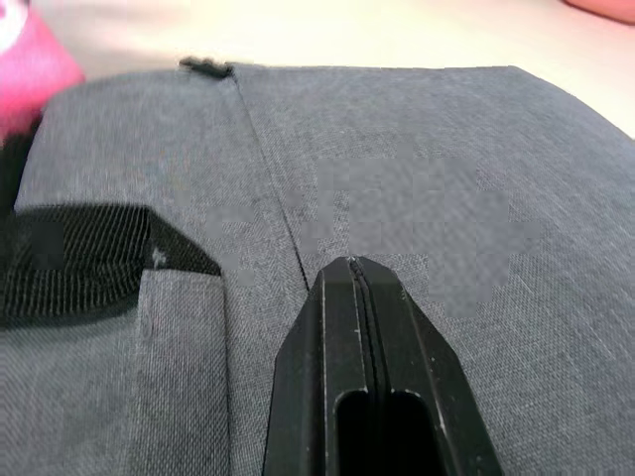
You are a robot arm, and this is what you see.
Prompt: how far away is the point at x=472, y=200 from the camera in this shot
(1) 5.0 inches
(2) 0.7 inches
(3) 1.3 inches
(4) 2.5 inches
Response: 1

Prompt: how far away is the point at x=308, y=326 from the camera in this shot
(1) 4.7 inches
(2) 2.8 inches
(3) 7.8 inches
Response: 2

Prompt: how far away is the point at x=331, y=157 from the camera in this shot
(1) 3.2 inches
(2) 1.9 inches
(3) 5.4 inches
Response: 3

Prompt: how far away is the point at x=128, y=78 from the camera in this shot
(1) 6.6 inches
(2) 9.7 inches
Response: 1

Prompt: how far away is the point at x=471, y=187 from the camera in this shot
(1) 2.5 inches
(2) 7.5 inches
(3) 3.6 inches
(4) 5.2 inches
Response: 4

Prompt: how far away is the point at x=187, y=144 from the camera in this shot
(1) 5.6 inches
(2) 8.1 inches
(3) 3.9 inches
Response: 1

